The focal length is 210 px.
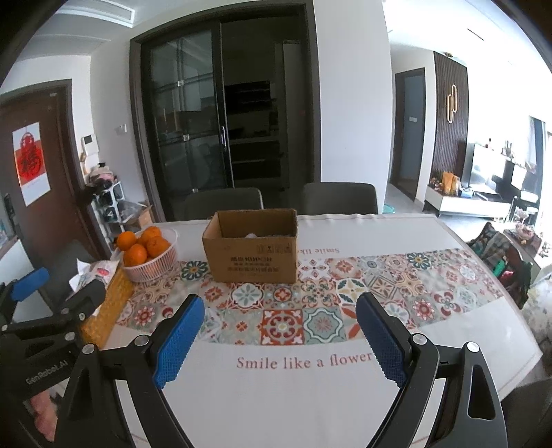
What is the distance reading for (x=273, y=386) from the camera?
0.33 m

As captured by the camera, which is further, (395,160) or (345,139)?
(395,160)

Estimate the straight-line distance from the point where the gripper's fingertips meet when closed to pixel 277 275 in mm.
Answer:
423

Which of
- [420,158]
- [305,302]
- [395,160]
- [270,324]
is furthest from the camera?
[395,160]

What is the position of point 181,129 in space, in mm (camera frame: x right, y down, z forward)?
(-832, -923, 1511)

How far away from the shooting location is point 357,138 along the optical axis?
1.45 metres

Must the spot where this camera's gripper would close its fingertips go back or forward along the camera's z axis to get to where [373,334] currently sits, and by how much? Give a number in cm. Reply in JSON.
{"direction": "back", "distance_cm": 4.1}

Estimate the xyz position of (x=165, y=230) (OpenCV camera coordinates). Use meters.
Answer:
(-0.434, -0.028, 0.732)

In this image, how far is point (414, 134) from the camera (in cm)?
272.6

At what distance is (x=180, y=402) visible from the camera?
284 millimetres

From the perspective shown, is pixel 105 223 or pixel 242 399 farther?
pixel 105 223

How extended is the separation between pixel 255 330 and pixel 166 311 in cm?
25.1

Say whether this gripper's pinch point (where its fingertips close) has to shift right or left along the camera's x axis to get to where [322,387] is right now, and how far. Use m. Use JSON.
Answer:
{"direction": "right", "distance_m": 0.079}

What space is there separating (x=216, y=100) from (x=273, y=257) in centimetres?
151.6

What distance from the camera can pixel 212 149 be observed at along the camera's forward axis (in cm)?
161.5

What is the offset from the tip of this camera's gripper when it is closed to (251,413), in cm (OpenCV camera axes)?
(-5.0, 27.6, 15.0)

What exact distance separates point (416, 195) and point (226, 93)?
9.523 feet

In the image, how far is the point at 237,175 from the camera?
1.99 meters

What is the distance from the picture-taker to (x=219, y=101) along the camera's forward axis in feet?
4.56

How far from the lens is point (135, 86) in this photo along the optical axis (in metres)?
1.15

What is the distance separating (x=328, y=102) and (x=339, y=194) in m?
0.89

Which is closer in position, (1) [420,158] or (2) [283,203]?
(2) [283,203]

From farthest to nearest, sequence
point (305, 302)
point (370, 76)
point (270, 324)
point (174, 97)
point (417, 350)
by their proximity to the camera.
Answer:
point (174, 97) → point (370, 76) → point (305, 302) → point (270, 324) → point (417, 350)

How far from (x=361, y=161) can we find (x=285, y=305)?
145.4cm

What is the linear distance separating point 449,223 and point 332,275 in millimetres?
2637

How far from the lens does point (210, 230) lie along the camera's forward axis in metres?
0.55

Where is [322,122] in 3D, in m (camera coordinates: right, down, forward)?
(0.324, -0.853, 1.397)
